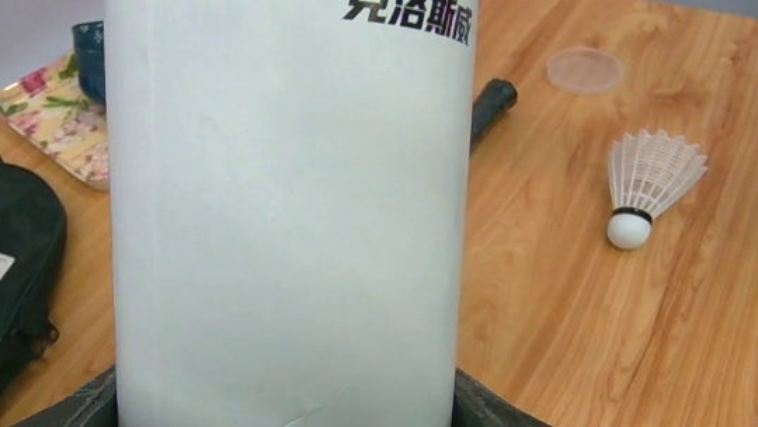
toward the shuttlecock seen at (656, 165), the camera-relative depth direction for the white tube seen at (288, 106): farther
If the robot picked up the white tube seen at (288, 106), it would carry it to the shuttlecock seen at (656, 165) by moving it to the right in the frame.
